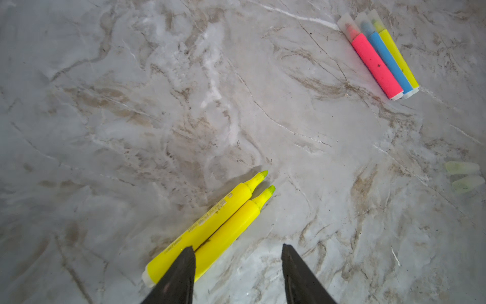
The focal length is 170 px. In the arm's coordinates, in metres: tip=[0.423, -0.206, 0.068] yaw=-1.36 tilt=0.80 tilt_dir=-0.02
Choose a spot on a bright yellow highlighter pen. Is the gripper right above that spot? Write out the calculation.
Bright yellow highlighter pen: at (196, 234)
Spot straight below the gripper: (225, 246)
Offset right in the picture ≈ -0.023 m
Offset up in the picture ≈ 0.008 m
Picture right, in the arm's axes = (cos(yaw), sin(yaw)) = (cos(-1.36), sin(-1.36)) = (0.209, -0.978)
Picture up, in the arm's axes = (-sin(yaw), cos(yaw)) = (0.978, 0.209)
Move = offset right × picture right + offset up × picture up = -0.023 × (0.209, -0.978) + 0.008 × (0.978, 0.209) = (0.003, 0.024) m
Target = tip + move = (0.423, -0.206) + (0.003, 0.024) = (0.426, -0.182) m
Length of the move = √(0.003² + 0.024²) = 0.024 m
Lined up (within 0.02 m)? 0.024 ≥ 0.02, so no
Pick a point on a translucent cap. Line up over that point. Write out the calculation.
Translucent cap: at (346, 24)
Spot straight below the gripper: (225, 246)
Offset right in the picture ≈ 0.170 m
Offset up in the picture ≈ 0.264 m
Picture right, in the arm's axes = (cos(yaw), sin(yaw)) = (cos(-1.36), sin(-1.36)) = (0.209, -0.978)
Picture up, in the arm's axes = (-sin(yaw), cos(yaw)) = (0.978, 0.209)
Move = offset right × picture right + offset up × picture up = 0.170 × (0.209, -0.978) + 0.264 × (0.978, 0.209) = (0.294, -0.111) m
Target = tip + move = (0.423, -0.206) + (0.294, -0.111) = (0.717, -0.317) m
Length of the move = √(0.294² + (-0.111)²) = 0.314 m
Lined up already (within 0.02 m)? 0.314 ≥ 0.02, so no
